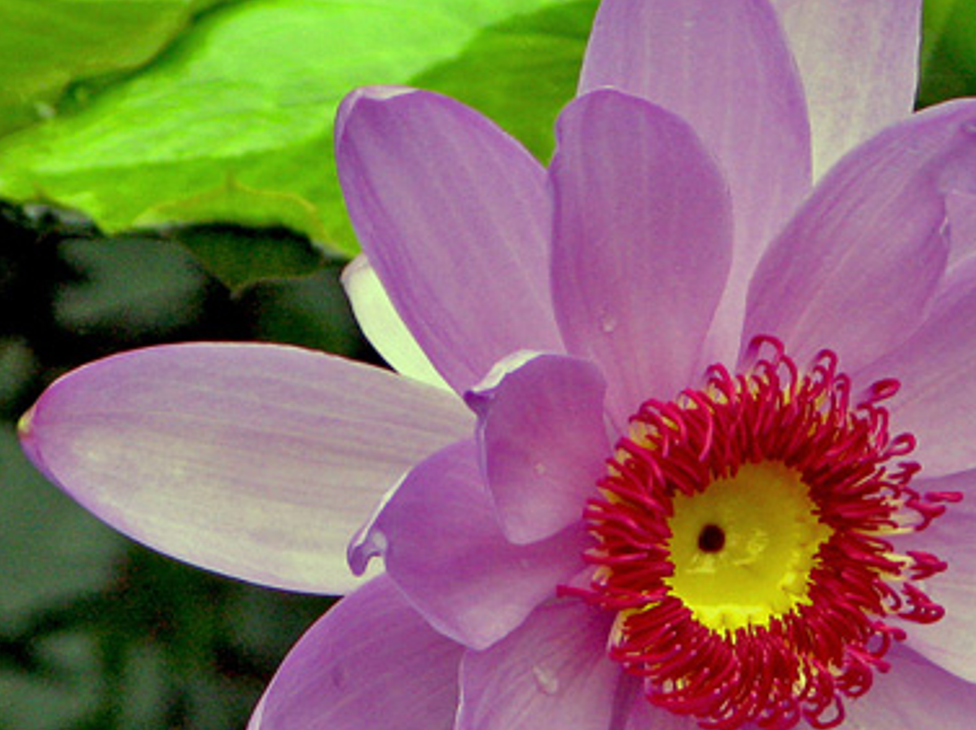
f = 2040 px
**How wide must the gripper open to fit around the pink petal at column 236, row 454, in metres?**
I'd estimate 0.025 metres.

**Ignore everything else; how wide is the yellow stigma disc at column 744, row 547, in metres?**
Just about 0.018 metres.

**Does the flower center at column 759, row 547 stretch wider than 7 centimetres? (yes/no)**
no

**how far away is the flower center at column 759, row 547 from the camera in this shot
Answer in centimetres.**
Depth: 24.6 centimetres.

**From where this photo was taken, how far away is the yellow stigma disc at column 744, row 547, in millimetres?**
The camera is 246 millimetres from the yellow stigma disc at column 744, row 547.

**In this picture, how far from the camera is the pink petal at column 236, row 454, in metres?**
It's about 0.221 metres away.

